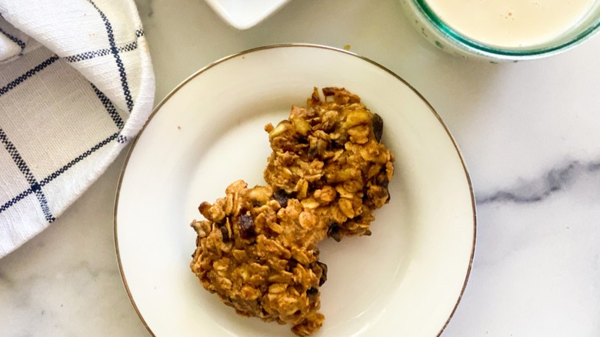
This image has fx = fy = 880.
Teleop here, how wide is the oatmeal cookie at (331, 160) so I can set the jaws (cm)?
6.7 centimeters
